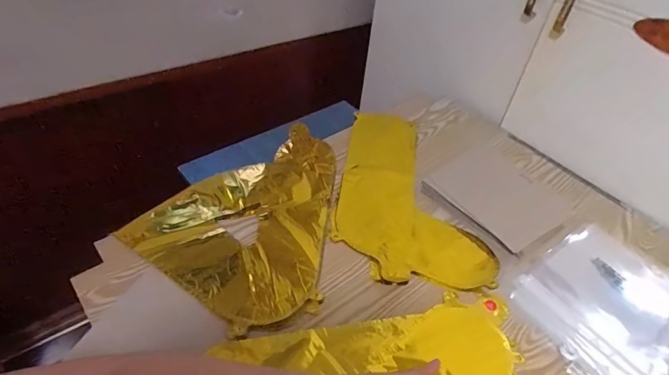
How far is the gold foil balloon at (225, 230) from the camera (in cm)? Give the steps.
Edge pixels: (141, 258), (331, 146)
True span ≈ 33.8 cm
Span in the image = √((331 - 141)² + (258 - 146)²) = 221 px
Focal length ≈ 410 px
Distance from the camera = focal length · true span / span in the image = 410 · 33.8 / 221 = 62.7 cm
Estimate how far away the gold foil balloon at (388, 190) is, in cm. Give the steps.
Edge pixels: (360, 112), (471, 290)
True span ≈ 35.8 cm
Span in the image = √((471 - 360)² + (290 - 112)²) = 210 px
Distance from the camera = focal length · true span / span in the image = 410 · 35.8 / 210 = 69.9 cm
